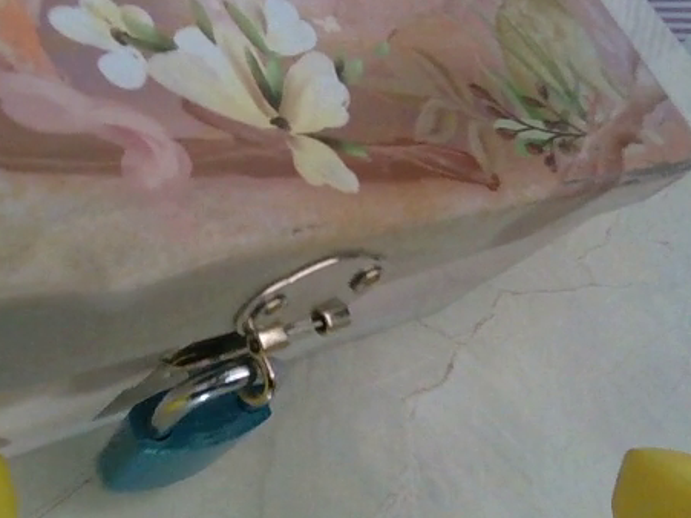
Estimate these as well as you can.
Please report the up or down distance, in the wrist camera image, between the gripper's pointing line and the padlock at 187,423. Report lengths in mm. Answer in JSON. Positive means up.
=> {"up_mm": 5}
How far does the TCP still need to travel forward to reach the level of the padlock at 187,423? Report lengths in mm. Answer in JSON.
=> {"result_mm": 8}
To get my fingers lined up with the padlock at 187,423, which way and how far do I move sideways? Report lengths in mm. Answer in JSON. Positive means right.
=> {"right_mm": -20}
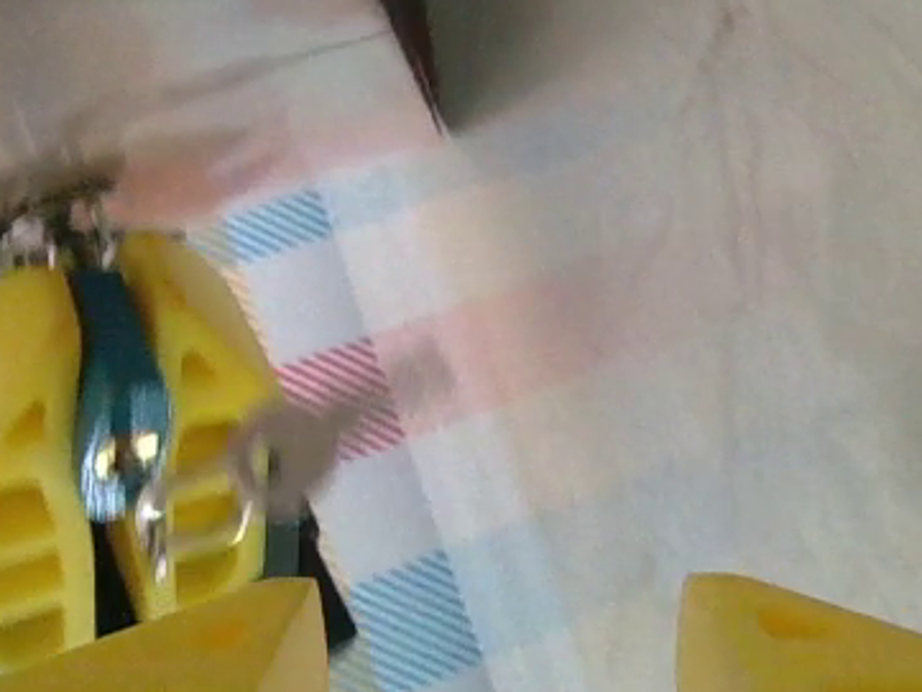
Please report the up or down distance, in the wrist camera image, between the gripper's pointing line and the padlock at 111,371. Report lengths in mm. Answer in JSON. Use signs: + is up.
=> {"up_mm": 4}
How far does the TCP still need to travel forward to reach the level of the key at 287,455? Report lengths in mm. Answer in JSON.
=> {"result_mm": 54}
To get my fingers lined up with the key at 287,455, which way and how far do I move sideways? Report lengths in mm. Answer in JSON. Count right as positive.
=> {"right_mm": -31}
